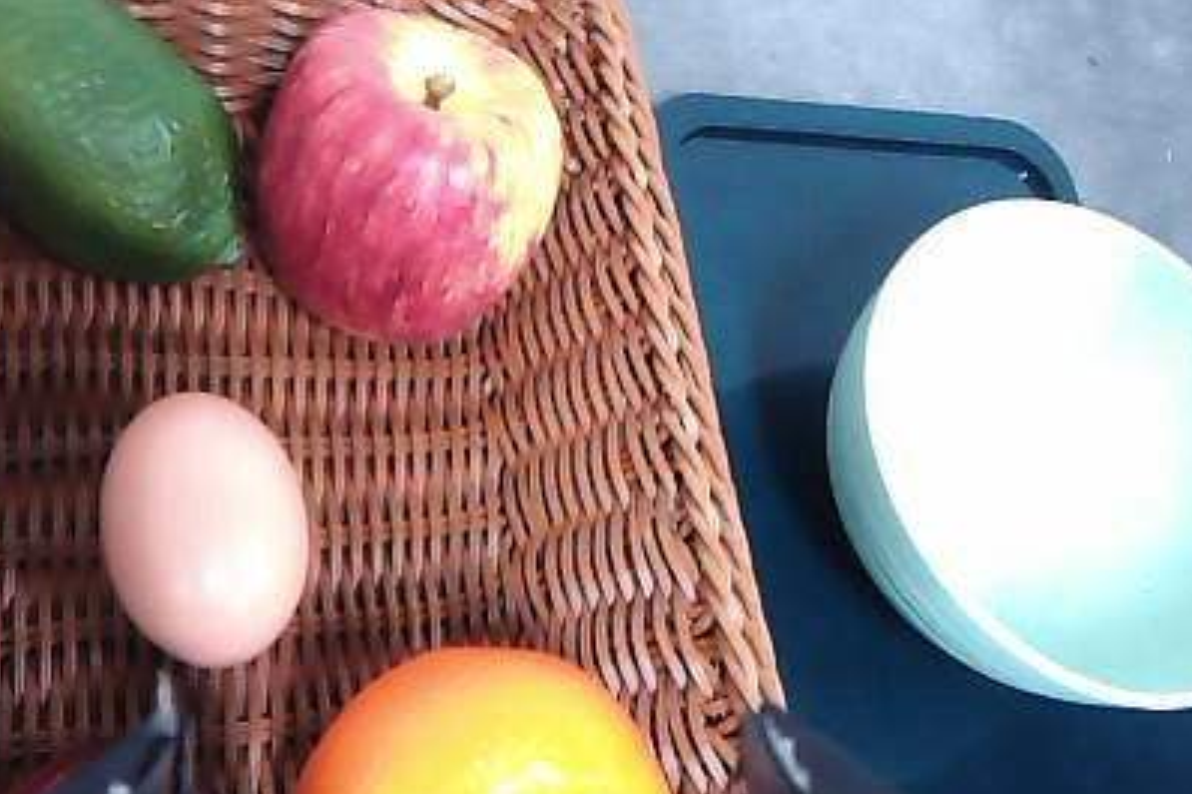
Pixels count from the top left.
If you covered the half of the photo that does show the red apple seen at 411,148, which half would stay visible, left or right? Right.
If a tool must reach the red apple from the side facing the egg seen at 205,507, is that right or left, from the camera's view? Left.
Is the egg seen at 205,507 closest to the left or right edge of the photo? Left.
